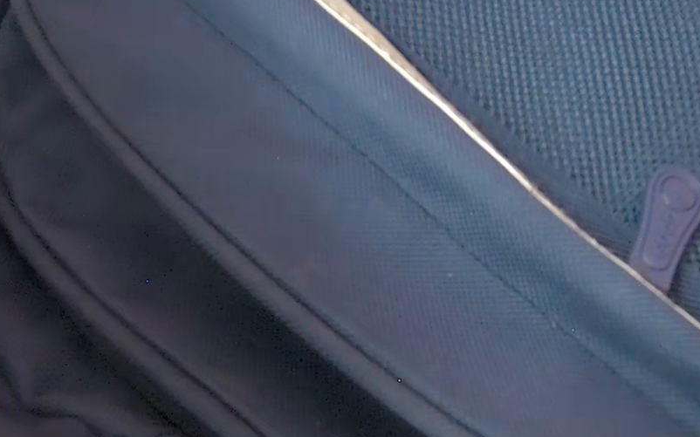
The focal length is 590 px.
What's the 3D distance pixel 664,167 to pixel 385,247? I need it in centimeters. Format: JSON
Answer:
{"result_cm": 5.9}
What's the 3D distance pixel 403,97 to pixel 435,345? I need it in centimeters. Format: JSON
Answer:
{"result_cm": 4.6}
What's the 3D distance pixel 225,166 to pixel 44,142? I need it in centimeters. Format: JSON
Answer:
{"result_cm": 3.8}
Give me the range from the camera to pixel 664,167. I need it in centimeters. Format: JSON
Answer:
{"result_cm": 11.4}
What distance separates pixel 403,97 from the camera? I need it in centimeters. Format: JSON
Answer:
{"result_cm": 12.2}
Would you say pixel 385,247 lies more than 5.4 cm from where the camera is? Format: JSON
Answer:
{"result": true}
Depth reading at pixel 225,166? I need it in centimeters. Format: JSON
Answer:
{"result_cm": 11.8}
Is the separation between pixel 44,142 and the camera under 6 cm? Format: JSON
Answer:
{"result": false}
